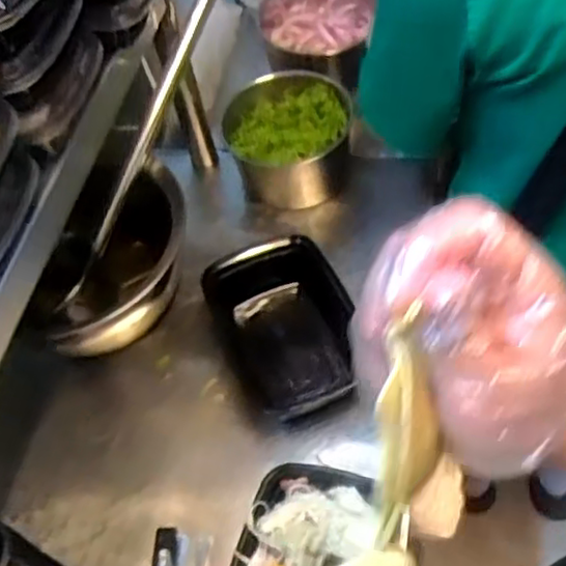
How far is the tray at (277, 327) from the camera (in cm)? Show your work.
Endpoints: (251, 245), (326, 405)
Real span ≈ 19.9 cm
Span in the image = √((326 - 251)² + (405 - 245)²) = 177 px
Focal length ≈ 700 px
Distance = focal length × real span / span in the image = 700 × 19.9 / 177 = 78.7 cm
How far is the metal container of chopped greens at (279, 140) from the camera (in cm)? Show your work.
Endpoints: (286, 70), (286, 210)
Real span ≈ 19.0 cm
Span in the image = 210 - 70 = 140 px
Distance = focal length × real span / span in the image = 700 × 19.0 / 140 = 95.0 cm
